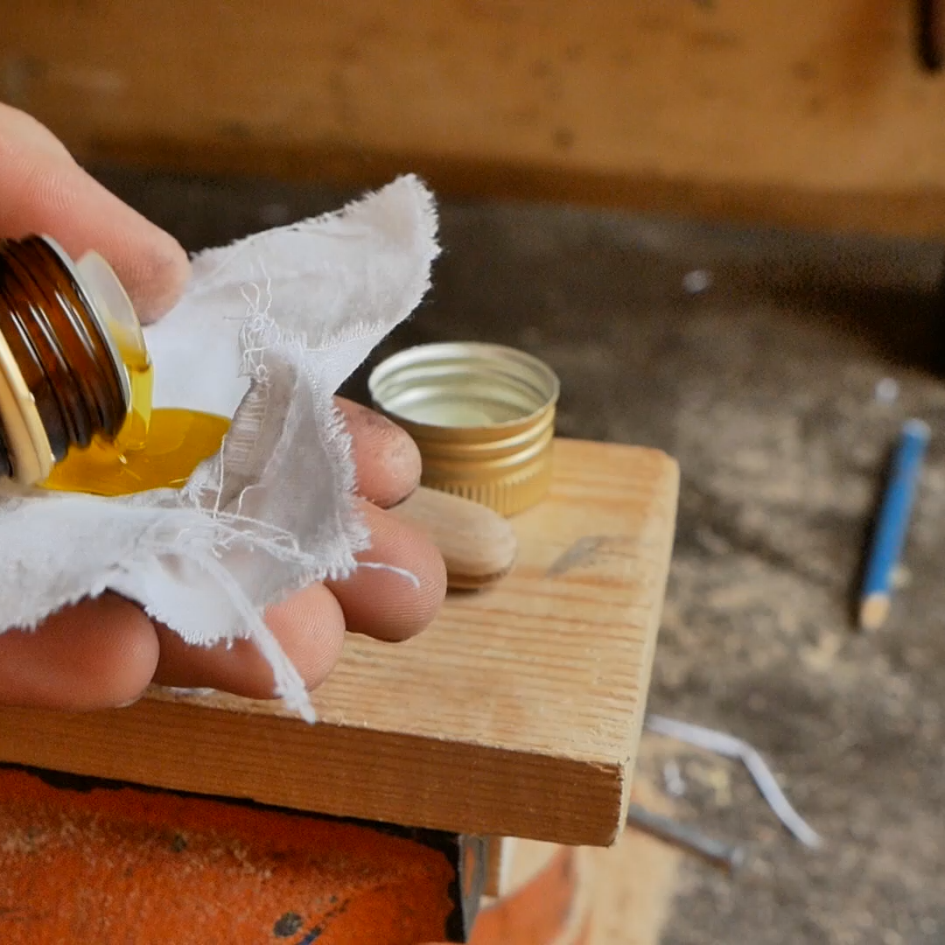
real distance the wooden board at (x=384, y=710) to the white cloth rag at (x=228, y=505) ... 4 centimeters
